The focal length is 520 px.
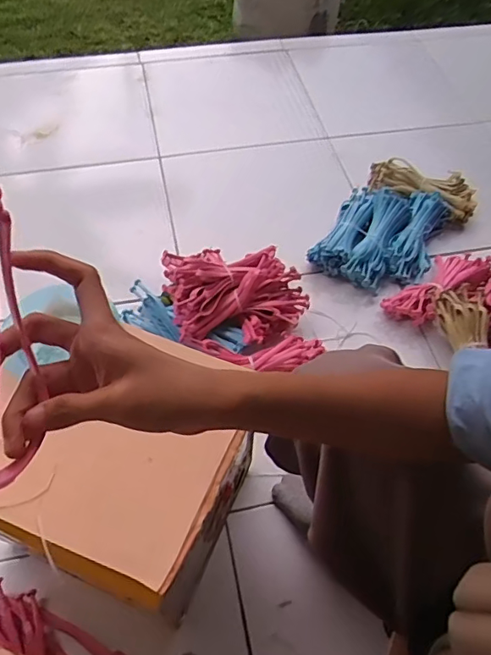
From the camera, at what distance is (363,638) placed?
2.106 feet

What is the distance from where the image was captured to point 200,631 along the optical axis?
64.3 centimetres

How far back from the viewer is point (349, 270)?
91.2 cm

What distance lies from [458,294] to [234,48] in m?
0.904

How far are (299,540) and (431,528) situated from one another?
0.297m

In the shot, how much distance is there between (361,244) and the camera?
0.932m

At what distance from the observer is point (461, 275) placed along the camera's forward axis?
91.0 centimetres

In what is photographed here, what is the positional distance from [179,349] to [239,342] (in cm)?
27.6

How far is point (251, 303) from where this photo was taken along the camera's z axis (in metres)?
0.846

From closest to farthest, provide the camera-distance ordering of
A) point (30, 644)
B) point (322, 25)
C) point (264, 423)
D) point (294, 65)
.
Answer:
1. point (264, 423)
2. point (30, 644)
3. point (294, 65)
4. point (322, 25)

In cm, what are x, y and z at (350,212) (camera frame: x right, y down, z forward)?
(19.6, -21.5, 97.3)

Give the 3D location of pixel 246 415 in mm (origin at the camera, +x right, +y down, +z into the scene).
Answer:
(1, 53, 313)

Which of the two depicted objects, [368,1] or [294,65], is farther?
[368,1]

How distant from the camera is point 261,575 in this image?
0.683m

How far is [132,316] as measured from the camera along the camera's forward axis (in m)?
0.883

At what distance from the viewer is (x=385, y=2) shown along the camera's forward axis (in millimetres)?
1879

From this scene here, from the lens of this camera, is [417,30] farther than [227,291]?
Yes

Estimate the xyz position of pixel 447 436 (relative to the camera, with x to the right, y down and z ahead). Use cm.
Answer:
(13.9, 7.5, 35.8)

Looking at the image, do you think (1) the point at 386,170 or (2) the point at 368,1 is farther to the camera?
(2) the point at 368,1

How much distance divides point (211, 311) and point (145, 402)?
0.557 metres

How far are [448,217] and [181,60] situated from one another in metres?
0.795

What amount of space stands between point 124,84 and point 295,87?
48.2 centimetres

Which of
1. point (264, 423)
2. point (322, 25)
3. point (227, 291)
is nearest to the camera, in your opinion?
point (264, 423)
